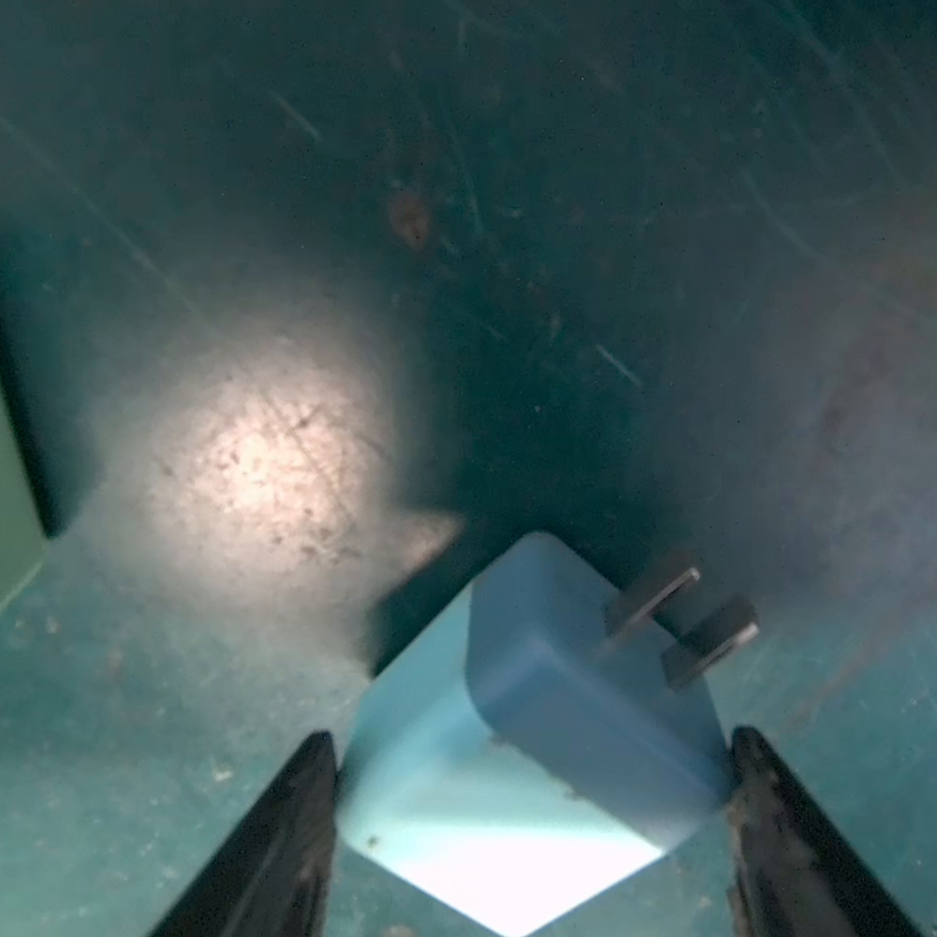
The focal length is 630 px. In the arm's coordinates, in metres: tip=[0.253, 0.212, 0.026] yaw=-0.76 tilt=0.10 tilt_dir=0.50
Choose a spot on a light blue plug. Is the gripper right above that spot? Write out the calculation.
Light blue plug: pixel (535, 745)
Spot straight below the gripper: (541, 789)
Error right in the picture ≈ -0.002 m
Error up in the picture ≈ 0.019 m
Picture right, in the arm's axes = (cos(yaw), sin(yaw)) = (cos(-0.76), sin(-0.76)) = (0.725, -0.689)
Picture up, in the arm's axes = (-sin(yaw), cos(yaw)) = (0.689, 0.725)
Move = error right · picture right + error up · picture up = -0.002 · (0.725, -0.689) + 0.019 · (0.689, 0.725) = (0.012, 0.015) m
Goal = tip + move = (0.253, 0.212) + (0.012, 0.015) = (0.265, 0.227) m
Length of the move = √(0.012² + 0.015²) = 0.019 m
Lined up (within 0.02 m)? 0.019 < 0.02, so yes
